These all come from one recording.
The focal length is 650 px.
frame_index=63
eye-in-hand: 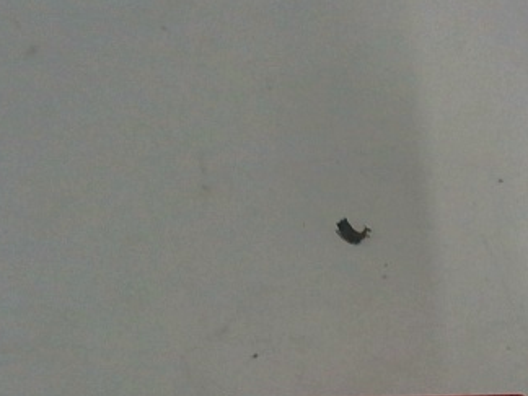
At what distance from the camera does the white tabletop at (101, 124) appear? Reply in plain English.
It's about 17.2 centimeters away.
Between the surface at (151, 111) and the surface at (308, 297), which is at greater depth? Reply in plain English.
The surface at (151, 111), I'd say.
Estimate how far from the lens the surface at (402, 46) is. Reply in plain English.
The depth is 17.8 centimeters.
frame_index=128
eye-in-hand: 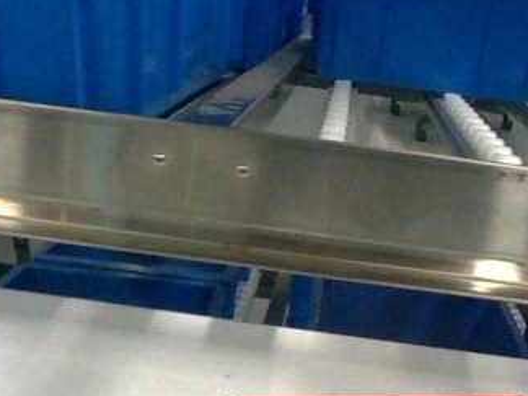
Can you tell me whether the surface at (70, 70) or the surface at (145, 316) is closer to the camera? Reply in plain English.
The surface at (70, 70), by the look of it.
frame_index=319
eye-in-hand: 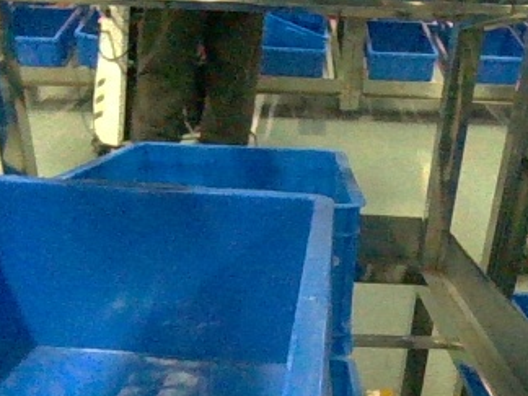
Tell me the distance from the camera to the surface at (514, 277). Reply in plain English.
I'd say 100.4 centimeters.
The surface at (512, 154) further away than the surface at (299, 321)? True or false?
true
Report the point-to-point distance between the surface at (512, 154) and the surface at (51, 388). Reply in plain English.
Around 69.7 centimeters, point to point.
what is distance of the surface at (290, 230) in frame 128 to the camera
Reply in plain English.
I'd estimate 46.7 centimeters.
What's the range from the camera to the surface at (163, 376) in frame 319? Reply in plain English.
Approximately 60.0 centimeters.
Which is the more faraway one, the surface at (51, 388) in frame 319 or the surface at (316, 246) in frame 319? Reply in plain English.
The surface at (51, 388) in frame 319 sits farther back.
